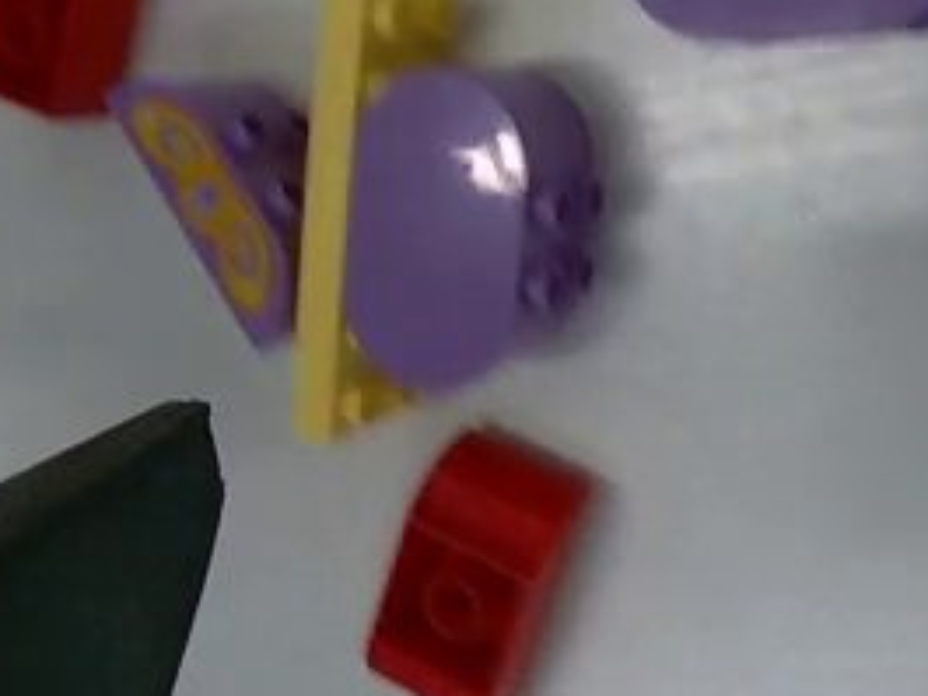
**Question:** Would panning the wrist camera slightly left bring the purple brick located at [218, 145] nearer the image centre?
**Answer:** yes

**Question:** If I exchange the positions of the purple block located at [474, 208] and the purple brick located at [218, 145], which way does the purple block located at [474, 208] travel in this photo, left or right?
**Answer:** left

